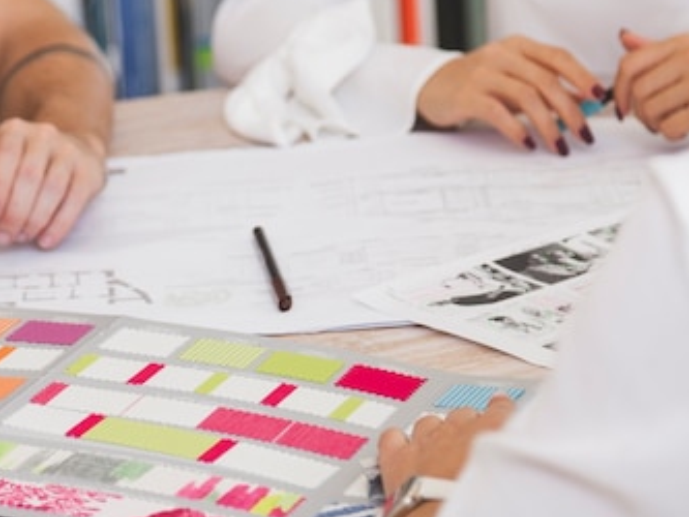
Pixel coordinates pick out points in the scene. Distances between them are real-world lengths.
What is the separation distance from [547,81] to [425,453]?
1.96 feet

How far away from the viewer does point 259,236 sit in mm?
1276

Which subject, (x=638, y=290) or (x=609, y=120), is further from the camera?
(x=609, y=120)

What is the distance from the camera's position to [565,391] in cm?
68

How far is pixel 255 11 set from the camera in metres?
1.73

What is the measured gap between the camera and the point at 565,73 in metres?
1.46

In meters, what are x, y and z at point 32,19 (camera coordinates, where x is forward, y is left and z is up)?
(1.76, 0.31, 0.23)

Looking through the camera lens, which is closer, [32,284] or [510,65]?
[32,284]

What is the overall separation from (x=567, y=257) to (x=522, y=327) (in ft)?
0.38

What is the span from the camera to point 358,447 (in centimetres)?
98

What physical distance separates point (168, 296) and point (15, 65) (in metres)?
0.57

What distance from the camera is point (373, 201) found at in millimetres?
1353

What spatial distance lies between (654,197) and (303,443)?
372 millimetres

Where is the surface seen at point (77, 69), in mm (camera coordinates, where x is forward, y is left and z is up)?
(1649, 245, 174)

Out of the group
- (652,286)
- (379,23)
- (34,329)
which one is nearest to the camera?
(652,286)

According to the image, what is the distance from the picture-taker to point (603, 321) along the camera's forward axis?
666 mm

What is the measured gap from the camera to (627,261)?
2.19 feet

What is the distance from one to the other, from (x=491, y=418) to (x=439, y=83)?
597mm

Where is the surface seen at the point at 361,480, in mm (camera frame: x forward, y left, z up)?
(953, -9, -117)

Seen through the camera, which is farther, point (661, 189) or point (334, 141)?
point (334, 141)

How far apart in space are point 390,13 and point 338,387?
5.68 feet

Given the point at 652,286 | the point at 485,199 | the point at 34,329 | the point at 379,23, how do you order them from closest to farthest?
1. the point at 652,286
2. the point at 34,329
3. the point at 485,199
4. the point at 379,23

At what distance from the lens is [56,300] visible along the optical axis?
3.98 ft
